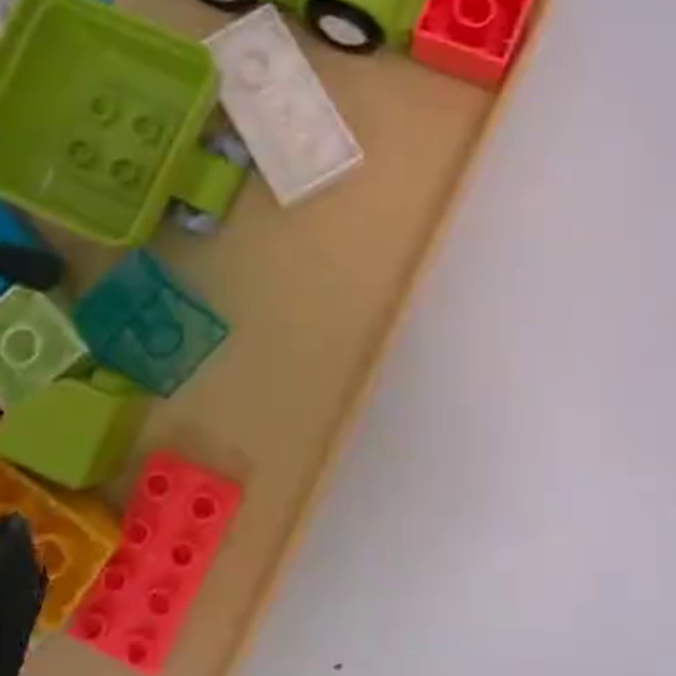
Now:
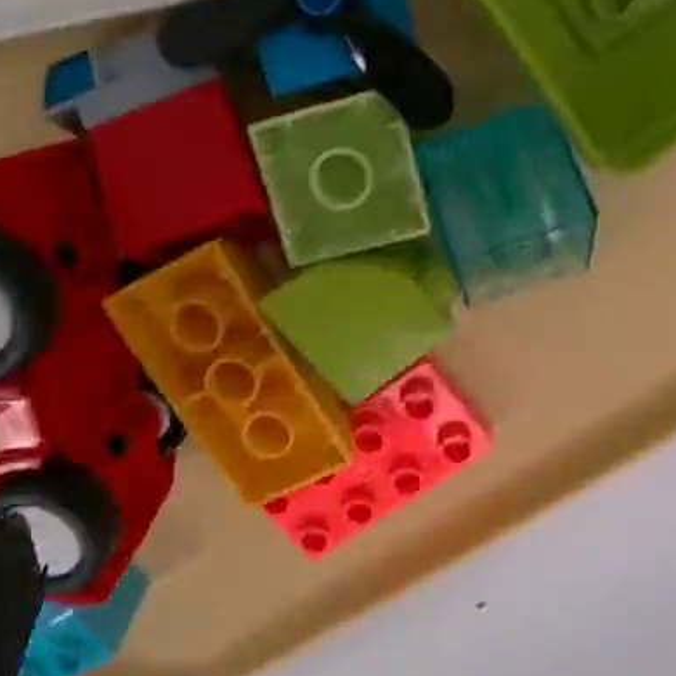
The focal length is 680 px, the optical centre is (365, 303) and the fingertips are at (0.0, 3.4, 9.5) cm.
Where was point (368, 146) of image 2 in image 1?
[27, 318]
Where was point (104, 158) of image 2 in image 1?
out of view
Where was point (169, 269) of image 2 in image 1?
out of view
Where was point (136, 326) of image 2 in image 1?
out of view
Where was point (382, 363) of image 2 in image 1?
[84, 447]
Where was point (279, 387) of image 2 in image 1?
[42, 514]
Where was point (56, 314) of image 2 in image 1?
out of view
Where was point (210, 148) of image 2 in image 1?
out of view
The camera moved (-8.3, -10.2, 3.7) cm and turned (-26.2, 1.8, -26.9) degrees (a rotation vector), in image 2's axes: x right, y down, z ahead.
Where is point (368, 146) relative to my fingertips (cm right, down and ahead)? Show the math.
Same point in image 1: (27, 318)
Lens distortion: small
Without the rotation = (27, 318) rotated by (26.2, -1.8, 26.9) degrees = (59, -204)
Parallax in y = -204 − 146 = -350 px
Pixels from centre = -204 − 303 = -507 px
Depth = (focal length × move down − pixels from centre × move ahead) ÷ parallax = (680 × (-10.2) − (-507) × 3.7) ÷ (-350) = (-6936 − (-1875.9)) ÷ (-350) = -5060.1 ÷ (-350) = 14.5 cm
Right of the camera = (x − centre x) × depth ÷ focal length = (368 − 365) × 14.5 ÷ 680 = 0.1 cm
Down from the camera = (y − centre y) × depth ÷ focal length = (146 − 303) × 14.5 ÷ 680 = -3.3 cm
From the fingertips = (right, down, depth) − fingertips = (0.1, -3.3, 14.5) − (0.0, 3.4, 9.5) = (0.1, -6.7, 5.0) cm
Between the fingers? no
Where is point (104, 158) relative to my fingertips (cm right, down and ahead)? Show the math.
Same point in image 1: out of view, so can't triangulate
Estimated depth ≈ 14.7 cm
Right of the camera = (x − centre x) × depth ÷ focal length = (104 − 365) × 14.7 ÷ 680 = -5.6 cm
Down from the camera = (y − centre y) × depth ÷ focal length = (158 − 303) × 14.7 ÷ 680 = -3.1 cm
From the fingertips = (right, down, depth) − fingertips = (-5.6, -3.1, 14.7) − (0.0, 3.4, 9.5) = (-5.6, -6.5, 5.2) cm
Between the fingers? no
